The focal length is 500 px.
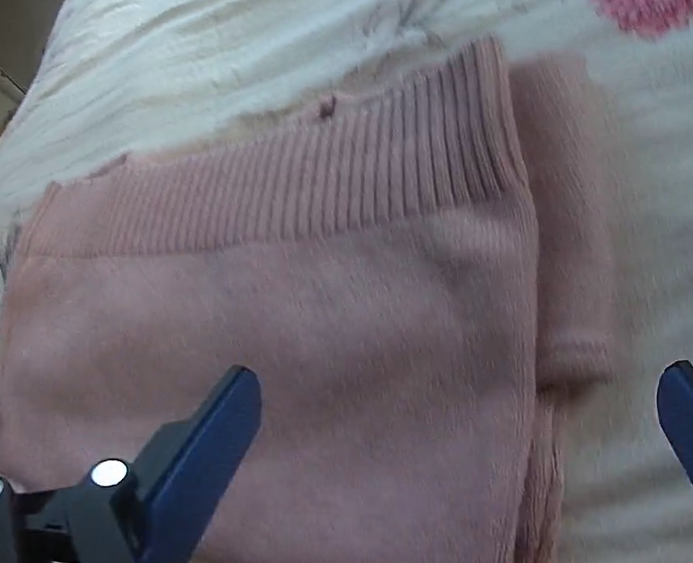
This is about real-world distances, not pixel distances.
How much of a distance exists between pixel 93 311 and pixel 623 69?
1.275 feet

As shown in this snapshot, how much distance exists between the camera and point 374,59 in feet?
1.033

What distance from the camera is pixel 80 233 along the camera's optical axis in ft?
1.261

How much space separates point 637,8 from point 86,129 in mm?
535

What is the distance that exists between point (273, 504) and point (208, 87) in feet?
1.114

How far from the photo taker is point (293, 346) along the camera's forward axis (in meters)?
0.269

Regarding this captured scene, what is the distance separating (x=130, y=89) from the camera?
0.469m

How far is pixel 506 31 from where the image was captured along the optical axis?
0.257m

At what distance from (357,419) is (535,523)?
0.326ft

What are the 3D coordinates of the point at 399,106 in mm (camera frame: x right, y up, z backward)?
(27, 96, -262)

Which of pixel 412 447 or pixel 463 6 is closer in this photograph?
pixel 412 447

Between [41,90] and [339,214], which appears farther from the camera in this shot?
[41,90]

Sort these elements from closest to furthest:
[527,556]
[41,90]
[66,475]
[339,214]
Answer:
[527,556] → [339,214] → [66,475] → [41,90]

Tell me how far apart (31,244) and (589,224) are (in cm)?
45.6

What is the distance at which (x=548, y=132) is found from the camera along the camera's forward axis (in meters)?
0.206

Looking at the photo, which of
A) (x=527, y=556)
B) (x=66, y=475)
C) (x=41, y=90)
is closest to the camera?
(x=527, y=556)

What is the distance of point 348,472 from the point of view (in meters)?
0.236

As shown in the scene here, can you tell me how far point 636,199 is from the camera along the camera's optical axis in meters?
0.189

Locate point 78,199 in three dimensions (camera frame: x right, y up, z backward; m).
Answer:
(-0.248, 0.065, -0.405)

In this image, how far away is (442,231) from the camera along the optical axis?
234 mm

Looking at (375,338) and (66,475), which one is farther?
(66,475)

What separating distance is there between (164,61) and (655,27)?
45.3cm

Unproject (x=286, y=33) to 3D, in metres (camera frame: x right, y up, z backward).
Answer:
(-0.060, 0.209, -0.393)
